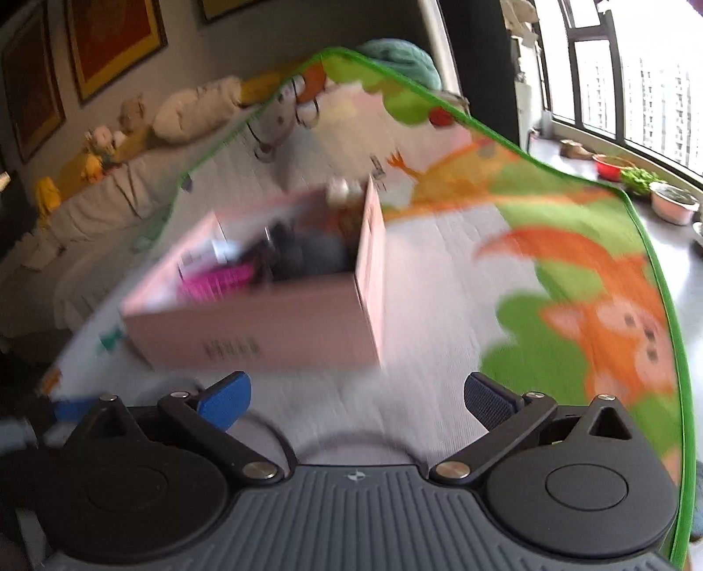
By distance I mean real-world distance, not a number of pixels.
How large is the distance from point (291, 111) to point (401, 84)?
0.22 meters

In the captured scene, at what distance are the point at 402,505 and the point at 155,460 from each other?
0.05 meters

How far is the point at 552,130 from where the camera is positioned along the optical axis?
261.7cm

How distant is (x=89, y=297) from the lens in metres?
0.81

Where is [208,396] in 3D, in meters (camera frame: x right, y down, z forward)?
(-0.046, 0.031, 0.092)

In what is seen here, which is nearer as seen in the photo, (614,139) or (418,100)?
(418,100)

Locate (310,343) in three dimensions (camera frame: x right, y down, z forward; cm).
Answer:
(-2.8, 2.9, 20.0)

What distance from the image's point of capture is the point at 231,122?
104.8 centimetres

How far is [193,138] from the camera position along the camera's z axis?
1.06m

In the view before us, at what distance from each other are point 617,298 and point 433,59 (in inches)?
30.93

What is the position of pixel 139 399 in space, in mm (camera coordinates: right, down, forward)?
(-184, 87, 224)

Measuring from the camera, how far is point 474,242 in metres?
0.31

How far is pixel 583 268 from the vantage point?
238 mm

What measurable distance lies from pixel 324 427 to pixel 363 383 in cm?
3.8

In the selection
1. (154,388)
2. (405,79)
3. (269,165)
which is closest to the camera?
(154,388)

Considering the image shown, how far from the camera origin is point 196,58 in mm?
1064

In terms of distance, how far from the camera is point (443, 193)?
515 mm

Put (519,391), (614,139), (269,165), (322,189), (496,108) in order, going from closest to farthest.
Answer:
(519,391), (322,189), (269,165), (496,108), (614,139)

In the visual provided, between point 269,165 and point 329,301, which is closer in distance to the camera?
point 329,301

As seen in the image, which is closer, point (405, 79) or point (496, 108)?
point (405, 79)

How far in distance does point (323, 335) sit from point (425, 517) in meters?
0.16

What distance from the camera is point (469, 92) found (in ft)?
2.94

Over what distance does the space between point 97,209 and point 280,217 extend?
160.4 centimetres
